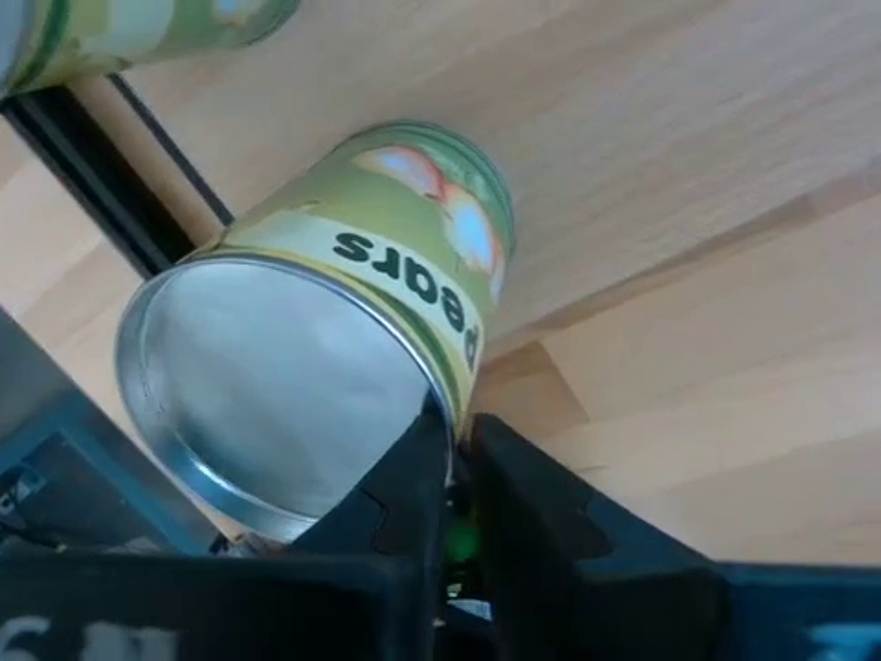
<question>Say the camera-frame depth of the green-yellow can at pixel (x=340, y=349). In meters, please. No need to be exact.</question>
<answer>0.12 m.</answer>
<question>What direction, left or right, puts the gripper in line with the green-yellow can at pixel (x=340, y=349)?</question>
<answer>From what I can see, left.</answer>
